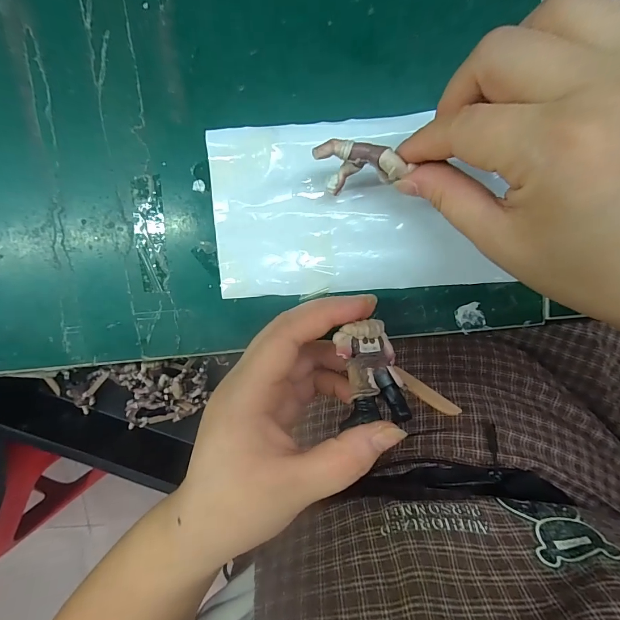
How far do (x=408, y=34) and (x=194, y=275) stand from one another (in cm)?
18.4

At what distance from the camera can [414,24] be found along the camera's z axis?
206 millimetres

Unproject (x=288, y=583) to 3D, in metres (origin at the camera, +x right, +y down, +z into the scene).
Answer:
(-0.012, 0.147, 0.188)

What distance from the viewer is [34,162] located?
0.723 feet

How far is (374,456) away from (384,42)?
22.0cm

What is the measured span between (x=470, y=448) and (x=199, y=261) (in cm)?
23.2

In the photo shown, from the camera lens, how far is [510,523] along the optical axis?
205mm

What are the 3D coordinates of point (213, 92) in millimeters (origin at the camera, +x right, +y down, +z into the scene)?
(-57, -127, 213)

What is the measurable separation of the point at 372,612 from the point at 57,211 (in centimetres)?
28.3

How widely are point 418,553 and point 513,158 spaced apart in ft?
0.610

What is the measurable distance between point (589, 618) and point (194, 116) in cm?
31.4

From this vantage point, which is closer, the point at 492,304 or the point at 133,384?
the point at 492,304

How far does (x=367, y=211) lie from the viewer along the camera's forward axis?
21.9 cm

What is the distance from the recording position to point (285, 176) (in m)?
0.215

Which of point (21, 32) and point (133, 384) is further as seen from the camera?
point (133, 384)

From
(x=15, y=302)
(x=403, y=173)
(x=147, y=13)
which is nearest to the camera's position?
(x=403, y=173)

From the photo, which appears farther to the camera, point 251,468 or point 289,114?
point 289,114

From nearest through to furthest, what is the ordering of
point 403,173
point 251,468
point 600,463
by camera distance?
point 251,468
point 403,173
point 600,463

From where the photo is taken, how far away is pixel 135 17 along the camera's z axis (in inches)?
8.25

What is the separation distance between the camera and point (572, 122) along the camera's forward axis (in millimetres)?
113

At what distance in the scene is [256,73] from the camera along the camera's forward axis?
0.695ft

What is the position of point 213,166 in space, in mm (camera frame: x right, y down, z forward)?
(-59, -86, 218)

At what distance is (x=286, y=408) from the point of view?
0.204 m
